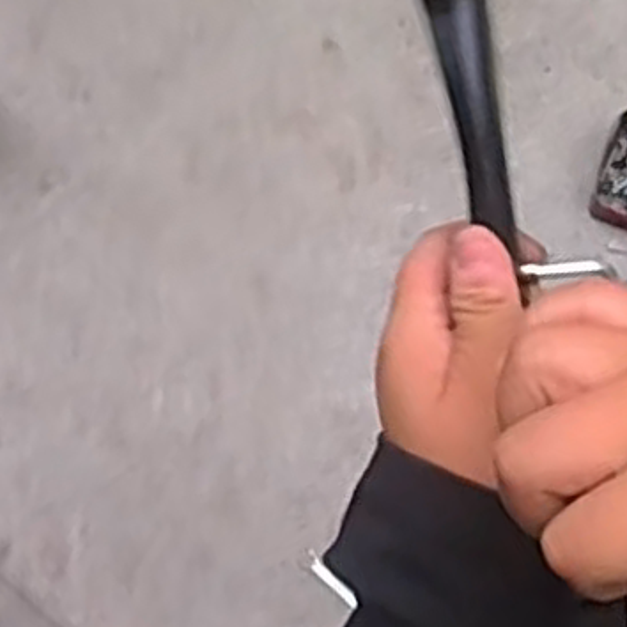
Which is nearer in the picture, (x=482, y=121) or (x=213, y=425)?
(x=482, y=121)

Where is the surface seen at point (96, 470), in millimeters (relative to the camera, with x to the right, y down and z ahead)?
(-262, 193, 1454)

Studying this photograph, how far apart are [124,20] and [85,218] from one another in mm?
312

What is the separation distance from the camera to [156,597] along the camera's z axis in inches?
53.88

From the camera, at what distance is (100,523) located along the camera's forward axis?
1428mm

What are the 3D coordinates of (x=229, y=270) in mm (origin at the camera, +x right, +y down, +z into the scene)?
(-106, -55, 1519)

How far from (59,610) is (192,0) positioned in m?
0.845

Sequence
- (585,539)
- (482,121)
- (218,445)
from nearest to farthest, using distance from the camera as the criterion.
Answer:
1. (585,539)
2. (482,121)
3. (218,445)

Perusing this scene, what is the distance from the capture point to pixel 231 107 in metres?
1.590

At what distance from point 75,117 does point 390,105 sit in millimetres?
436

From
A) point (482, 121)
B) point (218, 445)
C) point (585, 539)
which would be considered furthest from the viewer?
point (218, 445)

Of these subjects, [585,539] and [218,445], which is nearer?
[585,539]

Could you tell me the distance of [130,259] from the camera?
5.064 ft

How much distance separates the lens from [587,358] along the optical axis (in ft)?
0.951

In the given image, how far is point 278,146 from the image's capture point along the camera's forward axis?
1.543 meters

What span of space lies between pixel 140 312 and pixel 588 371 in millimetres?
1262

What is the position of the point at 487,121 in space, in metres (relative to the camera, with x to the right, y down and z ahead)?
(0.051, -0.056, 0.338)

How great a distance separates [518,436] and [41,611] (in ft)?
4.006

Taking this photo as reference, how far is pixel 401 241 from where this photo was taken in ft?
4.920

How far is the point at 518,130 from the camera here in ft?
5.055

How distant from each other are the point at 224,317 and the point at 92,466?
0.244 m

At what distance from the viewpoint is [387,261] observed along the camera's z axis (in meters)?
1.495
